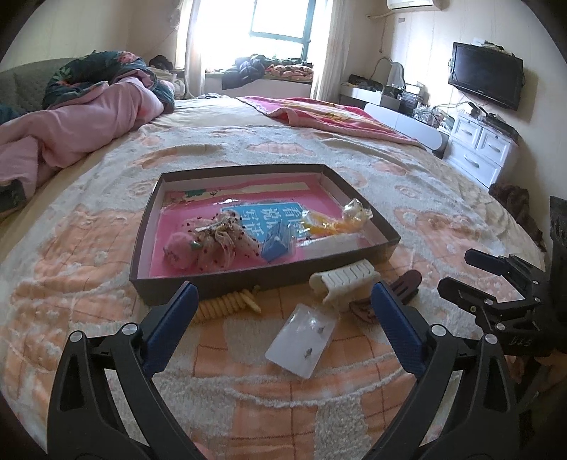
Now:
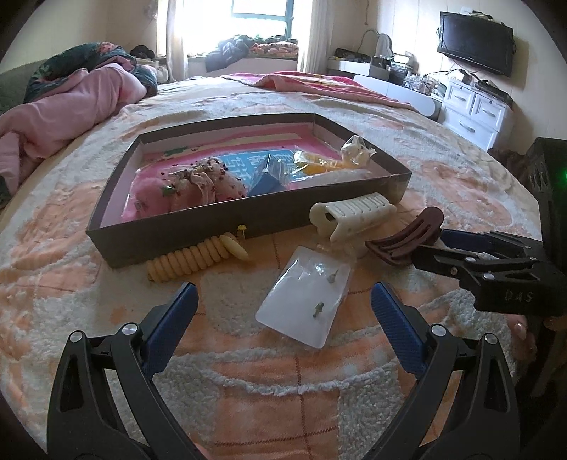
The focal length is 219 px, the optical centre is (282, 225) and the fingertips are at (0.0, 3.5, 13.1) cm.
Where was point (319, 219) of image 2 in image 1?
[316, 284]
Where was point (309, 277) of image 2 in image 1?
[304, 330]
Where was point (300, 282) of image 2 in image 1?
[297, 332]
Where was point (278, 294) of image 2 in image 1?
[281, 341]
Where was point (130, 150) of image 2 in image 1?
[155, 191]
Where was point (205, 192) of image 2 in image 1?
[227, 251]
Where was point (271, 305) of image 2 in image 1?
[276, 348]
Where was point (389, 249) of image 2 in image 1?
[368, 308]
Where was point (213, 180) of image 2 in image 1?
[234, 240]
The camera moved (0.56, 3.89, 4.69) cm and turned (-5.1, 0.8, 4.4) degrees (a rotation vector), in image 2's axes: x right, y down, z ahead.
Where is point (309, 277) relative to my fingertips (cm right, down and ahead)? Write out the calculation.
Same point in image 1: (304, 330)
Lens distortion: too large to triangulate
Estimated depth ~ 13.0 cm
Right of the camera = (x - centre x) * depth / focal length = (309 - 282) * 13.0 / 219 = 1.6 cm
Down from the camera = (y - centre y) * depth / focal length = (277 - 225) * 13.0 / 219 = 3.1 cm
From the fingertips = (right, down, depth) - fingertips = (1.6, 3.1, 13.0) - (0.0, 3.5, 13.1) = (1.6, -0.4, -0.1) cm
Between the fingers? yes
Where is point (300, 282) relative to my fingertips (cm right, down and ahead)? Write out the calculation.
Same point in image 1: (297, 332)
Lens distortion: too large to triangulate
Estimated depth ~ 12.7 cm
Right of the camera = (x - centre x) * depth / focal length = (300 - 282) * 12.7 / 219 = 1.0 cm
Down from the camera = (y - centre y) * depth / focal length = (282 - 225) * 12.7 / 219 = 3.3 cm
From the fingertips = (right, down, depth) - fingertips = (1.0, 3.3, 12.7) - (0.0, 3.5, 13.1) = (1.0, -0.2, -0.4) cm
Between the fingers? yes
